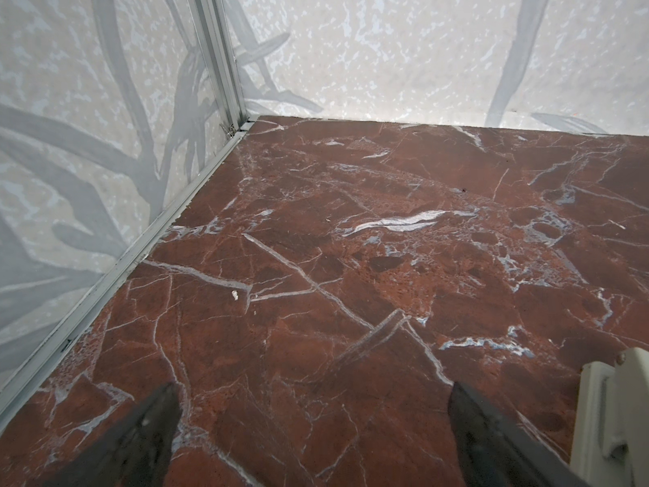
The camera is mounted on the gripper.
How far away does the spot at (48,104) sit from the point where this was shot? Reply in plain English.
Maybe 8.8 in.
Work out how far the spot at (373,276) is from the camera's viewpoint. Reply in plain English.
Roughly 8.6 in from the viewpoint.
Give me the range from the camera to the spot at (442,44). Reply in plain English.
13.6 in from the camera.
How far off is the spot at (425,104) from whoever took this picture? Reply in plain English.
The camera is 15.5 in from the spot at (425,104).
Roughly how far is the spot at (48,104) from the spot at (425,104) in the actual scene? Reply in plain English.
approx 16.7 in
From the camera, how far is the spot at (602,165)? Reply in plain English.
Roughly 11.8 in from the viewpoint.
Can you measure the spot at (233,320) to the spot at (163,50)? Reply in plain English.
Estimated: 12.9 in.
